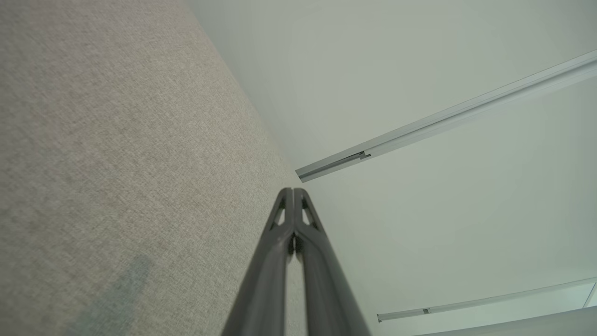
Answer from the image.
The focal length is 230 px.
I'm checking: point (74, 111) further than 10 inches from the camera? No.
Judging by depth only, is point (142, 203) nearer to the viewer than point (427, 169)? Yes.
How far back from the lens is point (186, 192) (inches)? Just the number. 7.3
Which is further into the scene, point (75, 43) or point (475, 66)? point (475, 66)
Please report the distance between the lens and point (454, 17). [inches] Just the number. 14.1
